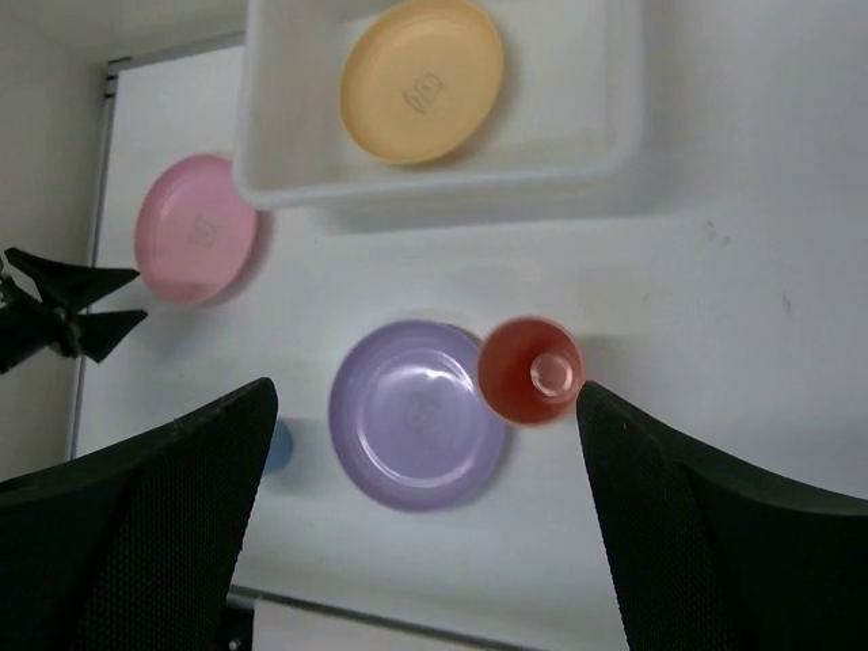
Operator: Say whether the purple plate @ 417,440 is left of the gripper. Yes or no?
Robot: Yes
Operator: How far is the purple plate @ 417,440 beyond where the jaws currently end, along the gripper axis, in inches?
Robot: Moving straight along its axis, the tool tip reaches the level of the purple plate @ 417,440 after 7.4 in.
